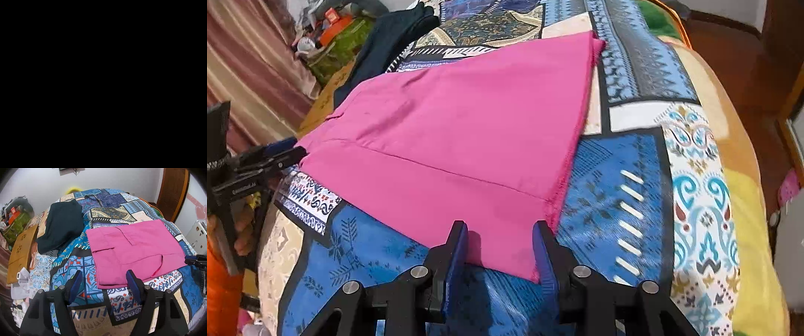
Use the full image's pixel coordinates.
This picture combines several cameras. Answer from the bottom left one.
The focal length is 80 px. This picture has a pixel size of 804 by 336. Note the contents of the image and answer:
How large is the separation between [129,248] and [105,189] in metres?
0.724

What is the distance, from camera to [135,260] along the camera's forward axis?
0.142 metres

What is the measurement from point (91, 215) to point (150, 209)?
1.282 feet

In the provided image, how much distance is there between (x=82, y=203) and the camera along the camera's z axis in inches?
20.82

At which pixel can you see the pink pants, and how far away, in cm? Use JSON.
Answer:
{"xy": [136, 250], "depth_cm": 16.7}

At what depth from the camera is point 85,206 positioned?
0.526 metres

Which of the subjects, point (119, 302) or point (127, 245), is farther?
point (127, 245)

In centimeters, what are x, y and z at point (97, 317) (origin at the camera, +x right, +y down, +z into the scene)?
(-0.9, 9.4, 8.4)

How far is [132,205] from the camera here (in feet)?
1.517

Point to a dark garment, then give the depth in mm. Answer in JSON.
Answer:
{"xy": [62, 225], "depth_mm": 296}

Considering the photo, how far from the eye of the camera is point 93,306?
3.76 inches

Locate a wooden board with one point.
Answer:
(20, 250)

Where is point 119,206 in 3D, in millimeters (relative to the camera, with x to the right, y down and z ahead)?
(107, -305, 481)

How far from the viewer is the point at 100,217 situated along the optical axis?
0.331 meters

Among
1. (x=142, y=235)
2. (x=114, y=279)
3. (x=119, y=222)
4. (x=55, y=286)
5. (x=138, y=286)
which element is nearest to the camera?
(x=138, y=286)

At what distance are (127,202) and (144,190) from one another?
1666 mm

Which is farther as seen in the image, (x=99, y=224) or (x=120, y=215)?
(x=120, y=215)

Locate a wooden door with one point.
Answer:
[173,192]

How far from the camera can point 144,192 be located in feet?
4.625

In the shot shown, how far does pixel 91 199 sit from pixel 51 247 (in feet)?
1.625

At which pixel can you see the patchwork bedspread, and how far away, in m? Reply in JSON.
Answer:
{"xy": [82, 266], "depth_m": 0.161}

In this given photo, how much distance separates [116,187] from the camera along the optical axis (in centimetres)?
121.5
